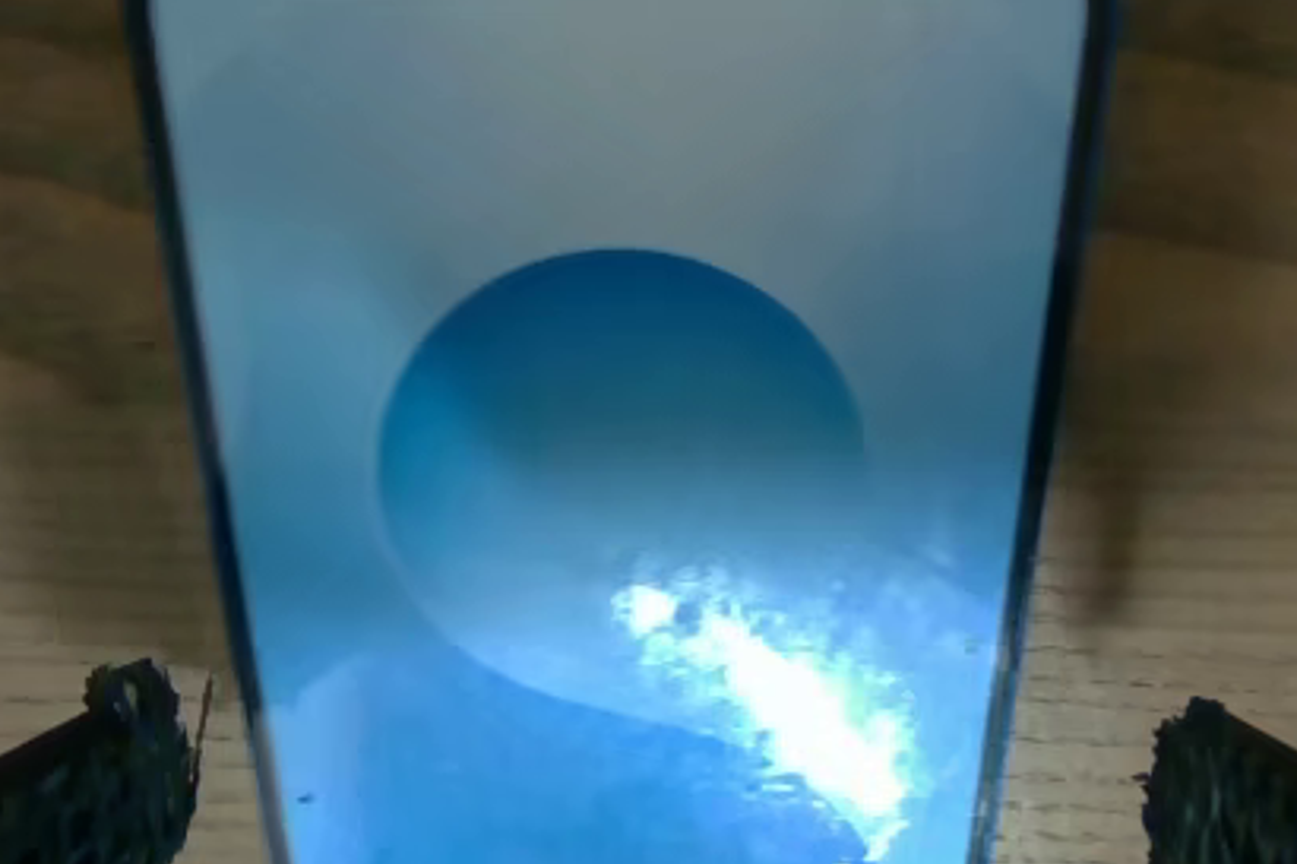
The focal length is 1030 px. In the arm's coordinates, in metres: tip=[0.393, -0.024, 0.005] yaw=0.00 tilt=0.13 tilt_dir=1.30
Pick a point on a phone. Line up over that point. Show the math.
Phone: at (621, 140)
Spot straight below the gripper: (656, 702)
Gap right in the picture ~ -0.003 m
Gap up in the picture ~ 0.055 m
Picture right, in the arm's axes = (cos(yaw), sin(yaw)) = (cos(0.00), sin(0.00)) = (1.000, 0.000)
Picture up, in the arm's axes = (-sin(yaw), cos(yaw)) = (0.000, 1.000)
Move = gap right * picture right + gap up * picture up = -0.003 * (1.000, 0.000) + 0.055 * (0.000, 1.000) = (-0.003, 0.055) m
Goal = tip + move = (0.393, -0.024) + (-0.003, 0.055) = (0.390, 0.031) m
Distance to move = sqrt((-0.003)**2 + 0.055**2) = 0.055 m
Lined up before the move (within 0.02 m)? 0.055 >= 0.02, so no
